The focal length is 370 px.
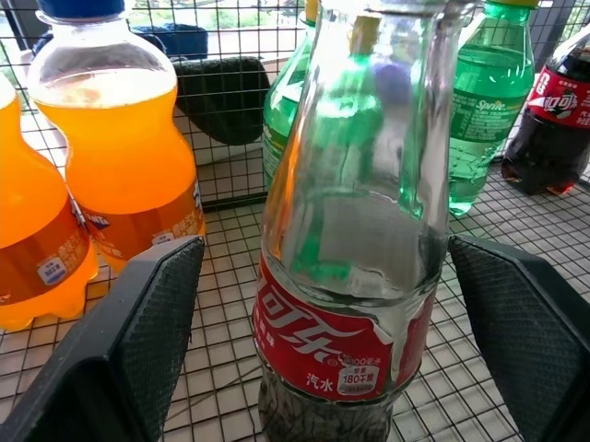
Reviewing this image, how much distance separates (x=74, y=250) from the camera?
0.631ft

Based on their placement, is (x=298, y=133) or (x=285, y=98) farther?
(x=285, y=98)

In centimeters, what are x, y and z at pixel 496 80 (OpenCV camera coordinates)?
(12.3, -8.8, 22.4)

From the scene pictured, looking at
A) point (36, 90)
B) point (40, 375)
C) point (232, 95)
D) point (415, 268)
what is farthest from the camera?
point (232, 95)

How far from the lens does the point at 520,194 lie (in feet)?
1.112

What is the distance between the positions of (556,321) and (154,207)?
17.2 cm

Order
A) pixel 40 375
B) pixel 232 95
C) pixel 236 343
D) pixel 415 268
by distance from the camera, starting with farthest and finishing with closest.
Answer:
pixel 232 95, pixel 236 343, pixel 415 268, pixel 40 375

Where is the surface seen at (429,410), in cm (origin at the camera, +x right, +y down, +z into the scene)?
(6.3, 8.9, 17.2)

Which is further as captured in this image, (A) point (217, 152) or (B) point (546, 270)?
(A) point (217, 152)

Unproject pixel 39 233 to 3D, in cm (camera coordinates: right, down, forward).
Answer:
(-12.2, 0.5, 17.0)

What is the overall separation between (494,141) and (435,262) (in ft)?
0.656

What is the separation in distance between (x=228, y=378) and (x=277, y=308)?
10.7 centimetres

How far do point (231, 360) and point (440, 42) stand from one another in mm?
171

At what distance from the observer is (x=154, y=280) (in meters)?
0.071

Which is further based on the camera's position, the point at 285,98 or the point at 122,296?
the point at 285,98

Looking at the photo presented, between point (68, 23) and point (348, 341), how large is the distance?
5.92 inches

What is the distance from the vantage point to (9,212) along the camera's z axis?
158 mm

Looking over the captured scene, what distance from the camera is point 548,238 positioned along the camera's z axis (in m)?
0.288

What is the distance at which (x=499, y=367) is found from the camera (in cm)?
7.7

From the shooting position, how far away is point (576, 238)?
28.9 centimetres

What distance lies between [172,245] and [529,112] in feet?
1.098

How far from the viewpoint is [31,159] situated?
167 millimetres

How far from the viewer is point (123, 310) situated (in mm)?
62
